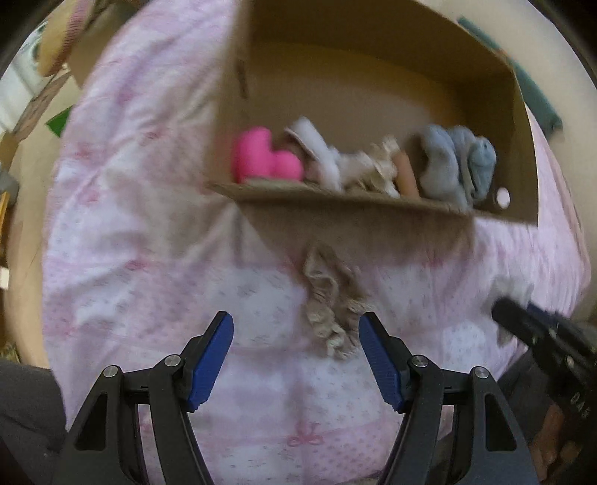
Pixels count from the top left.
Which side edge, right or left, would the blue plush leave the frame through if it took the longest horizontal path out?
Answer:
left
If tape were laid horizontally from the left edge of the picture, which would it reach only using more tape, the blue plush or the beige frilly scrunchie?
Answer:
the blue plush
